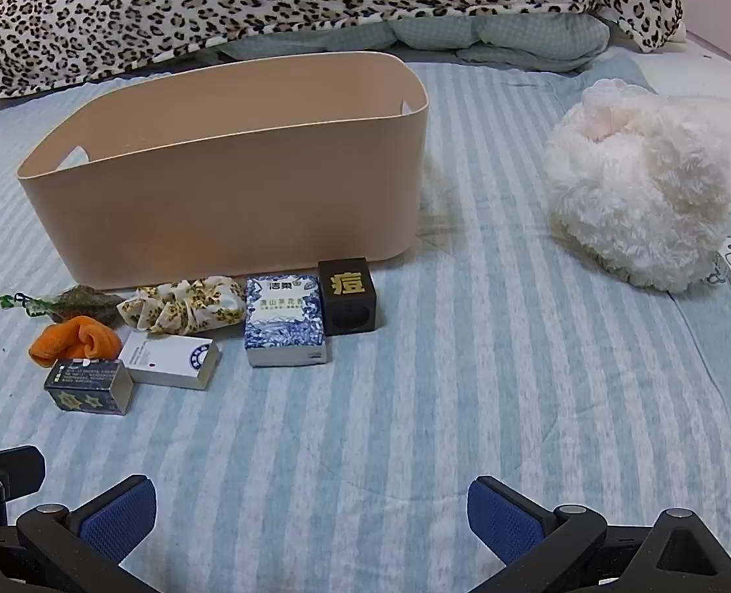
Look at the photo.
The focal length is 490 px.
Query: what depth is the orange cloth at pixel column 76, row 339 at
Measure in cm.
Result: 27.1 cm
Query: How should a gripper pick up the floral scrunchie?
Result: Pinch the soft fabric gently and lift it straight up so it doesn't snag.
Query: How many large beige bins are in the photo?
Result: There is one large beige bin.
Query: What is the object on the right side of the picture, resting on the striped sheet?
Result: A fluffy white plush item
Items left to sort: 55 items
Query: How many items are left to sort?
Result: 55 items
